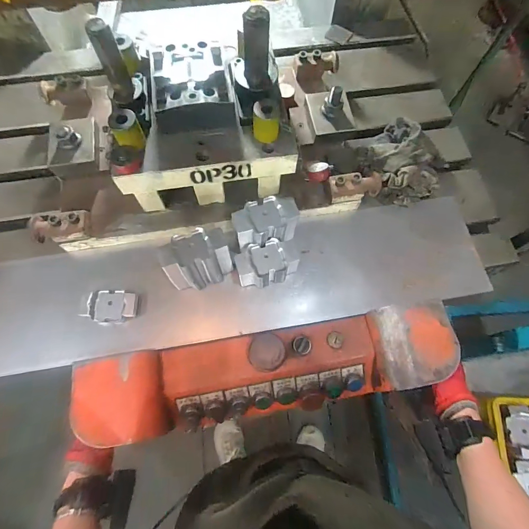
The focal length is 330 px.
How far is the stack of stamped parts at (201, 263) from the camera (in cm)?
55.2
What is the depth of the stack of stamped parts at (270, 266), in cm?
57.4
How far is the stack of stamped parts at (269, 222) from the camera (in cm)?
56.6
